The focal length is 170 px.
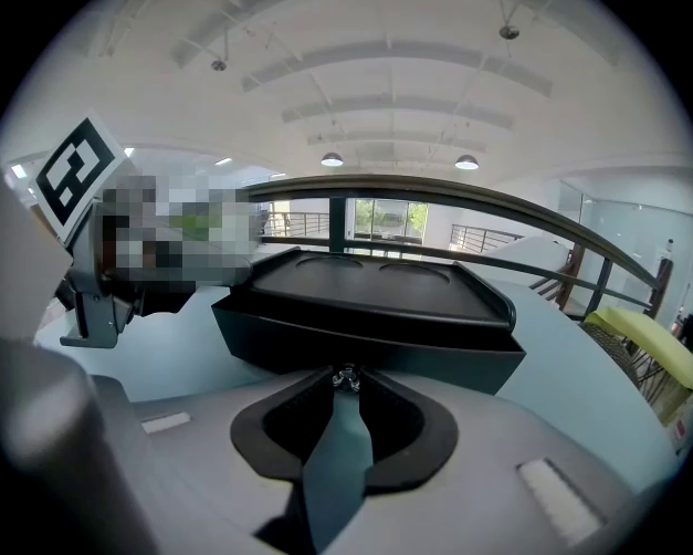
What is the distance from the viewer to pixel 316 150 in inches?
198.86

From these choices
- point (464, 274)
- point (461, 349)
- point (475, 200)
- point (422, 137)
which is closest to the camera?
point (461, 349)

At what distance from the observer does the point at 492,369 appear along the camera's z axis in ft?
0.291

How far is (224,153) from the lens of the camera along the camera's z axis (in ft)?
9.220

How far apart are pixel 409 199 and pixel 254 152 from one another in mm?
4743

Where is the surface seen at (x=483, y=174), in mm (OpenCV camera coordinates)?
(4040, -3094, 3719)

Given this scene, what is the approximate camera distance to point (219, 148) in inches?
101.46

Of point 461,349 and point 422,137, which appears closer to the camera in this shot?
point 461,349

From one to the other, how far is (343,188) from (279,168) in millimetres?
5149

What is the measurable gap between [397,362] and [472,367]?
0.055 m

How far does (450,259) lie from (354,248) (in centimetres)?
36.2

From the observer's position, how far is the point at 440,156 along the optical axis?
437.4cm

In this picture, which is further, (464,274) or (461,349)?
(464,274)

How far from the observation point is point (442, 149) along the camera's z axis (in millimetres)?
4015

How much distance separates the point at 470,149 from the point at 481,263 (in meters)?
5.685

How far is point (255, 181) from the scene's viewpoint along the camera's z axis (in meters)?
5.100

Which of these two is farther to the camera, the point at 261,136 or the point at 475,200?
the point at 261,136

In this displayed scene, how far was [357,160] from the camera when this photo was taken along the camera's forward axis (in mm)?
5533

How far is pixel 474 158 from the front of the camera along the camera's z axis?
8.253 ft

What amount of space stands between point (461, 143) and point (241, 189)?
5.764 metres

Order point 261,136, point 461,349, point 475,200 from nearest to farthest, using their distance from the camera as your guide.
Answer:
point 461,349
point 475,200
point 261,136

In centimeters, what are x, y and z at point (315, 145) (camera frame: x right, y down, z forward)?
(-102.0, -439.4, 473.7)

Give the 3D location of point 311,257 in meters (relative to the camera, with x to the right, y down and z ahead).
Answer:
(-0.051, -0.030, 0.240)
